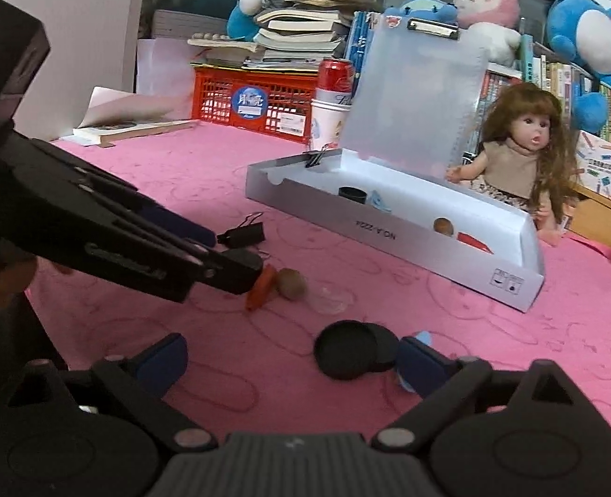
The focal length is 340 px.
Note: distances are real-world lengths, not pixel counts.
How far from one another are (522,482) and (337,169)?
0.512 meters

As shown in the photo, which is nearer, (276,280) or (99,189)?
(99,189)

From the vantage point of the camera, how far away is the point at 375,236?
0.983 feet

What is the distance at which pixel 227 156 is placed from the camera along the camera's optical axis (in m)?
0.513

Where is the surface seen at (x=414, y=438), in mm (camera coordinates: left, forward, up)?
(-21, 56, -35)

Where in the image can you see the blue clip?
[422,338]

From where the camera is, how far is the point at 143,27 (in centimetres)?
64.0

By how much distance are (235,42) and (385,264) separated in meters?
0.643

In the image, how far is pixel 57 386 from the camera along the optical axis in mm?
62

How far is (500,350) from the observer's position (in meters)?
0.205

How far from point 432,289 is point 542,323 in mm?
108

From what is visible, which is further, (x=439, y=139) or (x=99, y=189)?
(x=439, y=139)

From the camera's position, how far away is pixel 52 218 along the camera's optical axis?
9.3 cm

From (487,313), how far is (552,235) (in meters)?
0.283

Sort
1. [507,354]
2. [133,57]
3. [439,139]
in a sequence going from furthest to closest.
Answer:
[133,57] > [439,139] > [507,354]

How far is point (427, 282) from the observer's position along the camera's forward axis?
268 mm

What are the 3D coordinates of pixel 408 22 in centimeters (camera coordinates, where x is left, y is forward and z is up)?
(-19.5, 53.2, 42.0)

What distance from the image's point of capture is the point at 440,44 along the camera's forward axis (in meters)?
0.520
